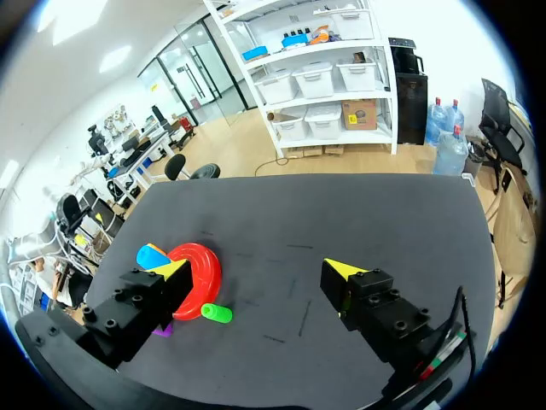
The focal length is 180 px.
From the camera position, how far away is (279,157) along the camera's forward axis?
179.3 cm

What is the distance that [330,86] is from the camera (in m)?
1.028

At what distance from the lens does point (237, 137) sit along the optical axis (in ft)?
8.457

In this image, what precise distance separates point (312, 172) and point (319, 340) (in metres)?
1.432

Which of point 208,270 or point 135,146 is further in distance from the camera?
point 135,146

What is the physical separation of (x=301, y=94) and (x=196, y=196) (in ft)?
4.022

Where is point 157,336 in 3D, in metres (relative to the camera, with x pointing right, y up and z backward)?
(-0.225, -0.291, -0.251)

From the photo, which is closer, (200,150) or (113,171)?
(113,171)

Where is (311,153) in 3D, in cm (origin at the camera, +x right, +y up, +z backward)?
(44.6, 42.3, -157.1)

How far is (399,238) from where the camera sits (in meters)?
0.225

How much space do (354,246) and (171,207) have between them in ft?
1.803

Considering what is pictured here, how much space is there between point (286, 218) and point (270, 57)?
123.1cm

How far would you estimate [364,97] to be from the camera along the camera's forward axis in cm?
100.4

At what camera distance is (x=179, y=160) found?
1.409m

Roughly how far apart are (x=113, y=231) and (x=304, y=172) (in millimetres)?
2391

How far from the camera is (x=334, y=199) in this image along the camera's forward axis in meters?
0.333

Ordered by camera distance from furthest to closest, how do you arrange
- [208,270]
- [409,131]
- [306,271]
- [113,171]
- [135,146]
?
[113,171] → [135,146] → [409,131] → [208,270] → [306,271]

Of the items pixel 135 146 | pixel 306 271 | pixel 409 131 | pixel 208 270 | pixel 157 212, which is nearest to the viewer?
pixel 306 271

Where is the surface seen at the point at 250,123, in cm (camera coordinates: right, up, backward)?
(-20.6, 126.1, -279.8)

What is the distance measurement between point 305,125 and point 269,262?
1.458m

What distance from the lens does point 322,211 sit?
12.89 inches

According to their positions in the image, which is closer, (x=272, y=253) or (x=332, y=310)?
(x=332, y=310)

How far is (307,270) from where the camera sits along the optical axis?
263mm
